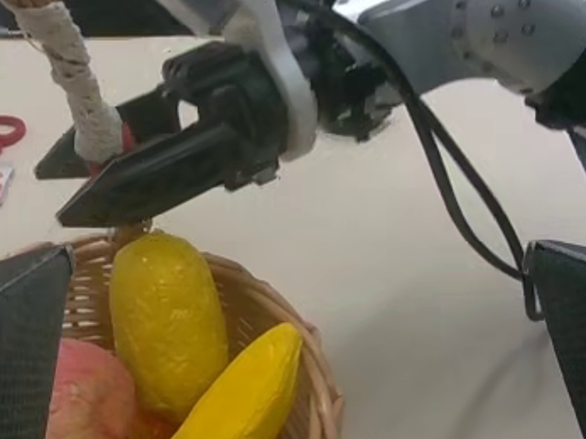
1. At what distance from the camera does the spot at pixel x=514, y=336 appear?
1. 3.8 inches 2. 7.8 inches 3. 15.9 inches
3.
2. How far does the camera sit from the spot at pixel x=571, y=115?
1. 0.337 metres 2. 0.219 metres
1.
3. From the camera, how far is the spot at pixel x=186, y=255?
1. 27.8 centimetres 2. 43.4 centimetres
1.
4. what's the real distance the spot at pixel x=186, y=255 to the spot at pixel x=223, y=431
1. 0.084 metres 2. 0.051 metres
1.
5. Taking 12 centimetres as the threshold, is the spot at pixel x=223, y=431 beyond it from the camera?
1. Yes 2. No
1.
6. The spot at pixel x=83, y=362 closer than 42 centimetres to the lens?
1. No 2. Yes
2.
